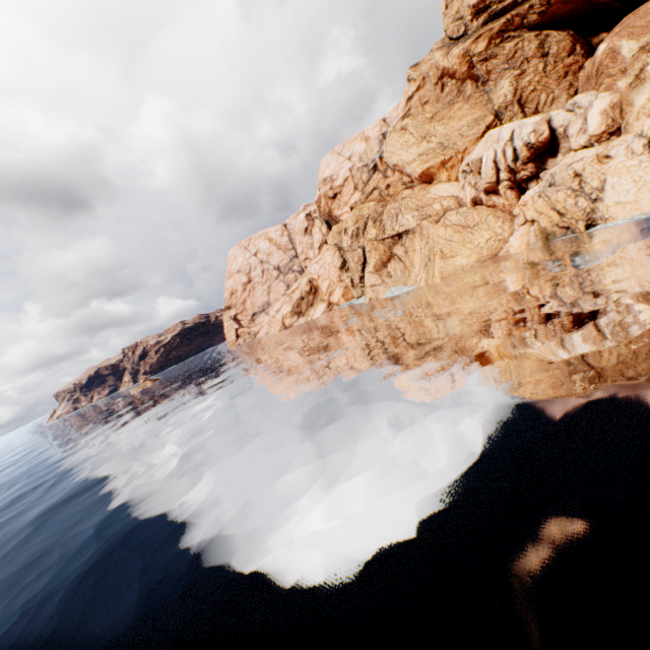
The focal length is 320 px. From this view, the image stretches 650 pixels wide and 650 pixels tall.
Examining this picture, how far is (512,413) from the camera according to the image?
989cm

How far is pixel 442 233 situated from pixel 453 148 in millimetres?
12983

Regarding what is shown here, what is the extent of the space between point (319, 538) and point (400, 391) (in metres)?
7.77

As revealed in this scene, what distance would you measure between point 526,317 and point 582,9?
1549 inches

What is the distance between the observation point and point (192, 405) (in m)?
34.0

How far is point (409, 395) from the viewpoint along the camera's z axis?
14.1 m

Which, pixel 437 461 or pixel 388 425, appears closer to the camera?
pixel 437 461

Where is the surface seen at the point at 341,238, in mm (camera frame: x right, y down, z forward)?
(2997, -15530, 58125)

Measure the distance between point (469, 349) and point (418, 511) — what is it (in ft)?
32.3

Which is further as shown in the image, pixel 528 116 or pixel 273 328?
pixel 273 328

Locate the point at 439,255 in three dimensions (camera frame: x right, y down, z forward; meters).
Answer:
(14.58, -8.88, 41.47)

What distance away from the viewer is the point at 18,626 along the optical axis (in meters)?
10.8

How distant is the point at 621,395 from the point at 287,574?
9.79 metres

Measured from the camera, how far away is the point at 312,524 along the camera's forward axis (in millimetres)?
9219

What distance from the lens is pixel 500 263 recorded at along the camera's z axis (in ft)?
110

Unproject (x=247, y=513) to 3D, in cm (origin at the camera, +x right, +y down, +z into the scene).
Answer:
(-267, 647, 1116)

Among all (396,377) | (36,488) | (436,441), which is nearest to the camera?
(436,441)

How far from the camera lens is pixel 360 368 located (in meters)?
21.0

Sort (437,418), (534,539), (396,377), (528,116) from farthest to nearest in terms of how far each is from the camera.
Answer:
(528,116), (396,377), (437,418), (534,539)

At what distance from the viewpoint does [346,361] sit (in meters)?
24.1

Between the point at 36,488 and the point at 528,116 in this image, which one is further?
the point at 528,116

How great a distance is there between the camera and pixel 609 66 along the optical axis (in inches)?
1129

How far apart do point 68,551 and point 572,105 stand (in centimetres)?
5202
